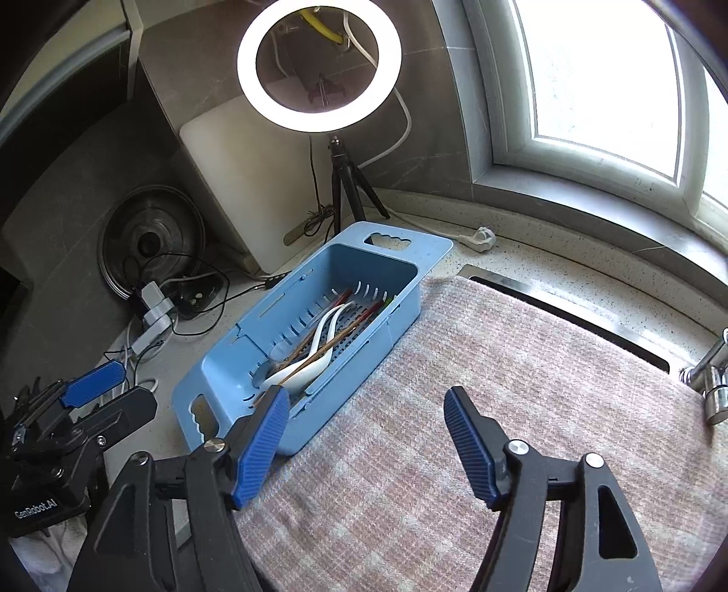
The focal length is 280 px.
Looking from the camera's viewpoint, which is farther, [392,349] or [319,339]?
[319,339]

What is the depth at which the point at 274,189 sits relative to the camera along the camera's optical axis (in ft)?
1.599

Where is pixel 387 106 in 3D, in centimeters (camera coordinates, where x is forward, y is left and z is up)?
(37.0, -3.6, 34.6)

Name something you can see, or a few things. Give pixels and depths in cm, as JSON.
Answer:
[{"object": "pink checked cloth", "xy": [523, 410], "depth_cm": 22.1}]

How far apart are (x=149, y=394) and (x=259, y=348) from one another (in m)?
0.275

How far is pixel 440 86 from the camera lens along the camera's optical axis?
11.98 inches

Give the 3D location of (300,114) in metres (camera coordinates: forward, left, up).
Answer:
(0.352, 0.103, 0.319)

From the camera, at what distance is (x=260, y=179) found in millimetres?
462

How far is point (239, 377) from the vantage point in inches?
14.24

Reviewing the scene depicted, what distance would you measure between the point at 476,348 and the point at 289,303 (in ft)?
0.841

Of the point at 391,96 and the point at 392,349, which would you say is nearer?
the point at 392,349

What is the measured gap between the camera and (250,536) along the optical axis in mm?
203

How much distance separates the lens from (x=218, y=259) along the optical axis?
641 mm

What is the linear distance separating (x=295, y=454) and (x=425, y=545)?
161 mm

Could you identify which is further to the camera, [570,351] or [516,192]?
[516,192]

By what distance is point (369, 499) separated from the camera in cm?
21.1

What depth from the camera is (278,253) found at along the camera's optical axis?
0.543m

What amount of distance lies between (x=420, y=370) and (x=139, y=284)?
650 mm
